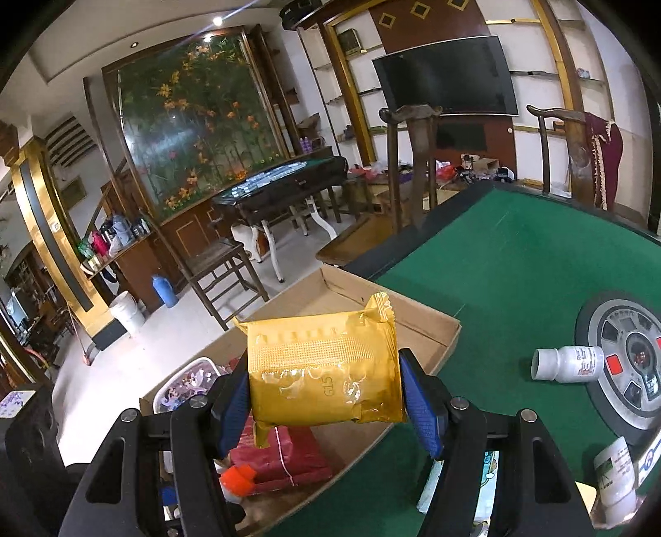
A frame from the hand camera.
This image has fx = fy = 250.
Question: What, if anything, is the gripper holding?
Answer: It is holding a shiny yellow-gold packet.

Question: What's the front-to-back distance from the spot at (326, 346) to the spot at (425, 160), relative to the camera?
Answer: about 64.1 cm

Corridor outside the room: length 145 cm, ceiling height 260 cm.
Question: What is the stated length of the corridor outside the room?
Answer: 145 cm

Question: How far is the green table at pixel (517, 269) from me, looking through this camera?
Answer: about 28.9 cm

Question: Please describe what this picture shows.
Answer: A gripper holds a packet above a cardboard box beside a green-topped table, in a large room with wooden chairs, a wall-mounted television and a decorative floral panel.

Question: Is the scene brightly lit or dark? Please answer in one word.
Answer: Bright

